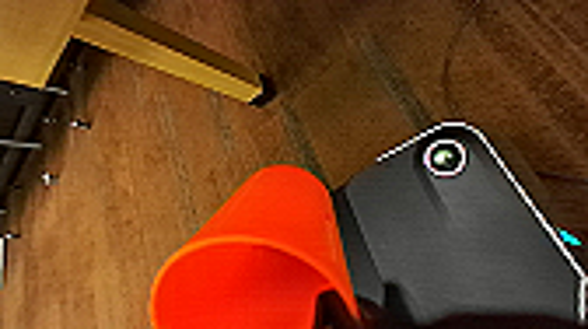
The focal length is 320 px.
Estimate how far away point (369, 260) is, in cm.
53.1
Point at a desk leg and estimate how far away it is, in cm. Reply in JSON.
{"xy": [113, 29], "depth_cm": 63.2}
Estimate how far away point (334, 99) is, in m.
0.925
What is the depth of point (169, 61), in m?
0.768
